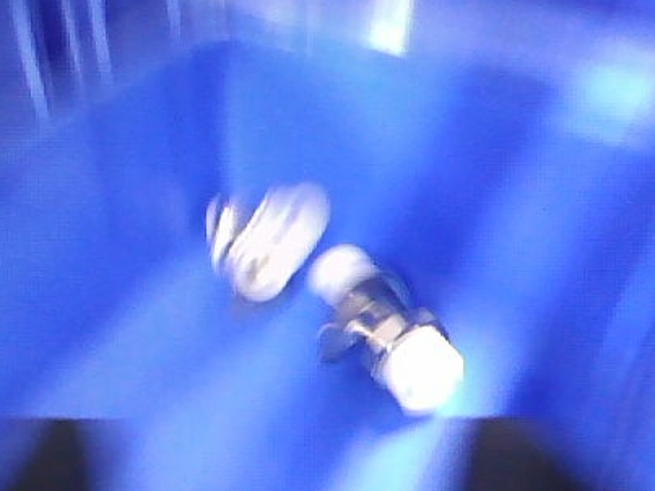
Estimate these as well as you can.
depth to the surface at column 421, row 124 - 45.8 cm
d(the surface at column 356, row 130, the surface at column 327, row 122) - 2.0 cm
the surface at column 438, row 433 depth from viewpoint - 43.4 cm
distance from camera to the surface at column 151, row 337 - 46.2 cm
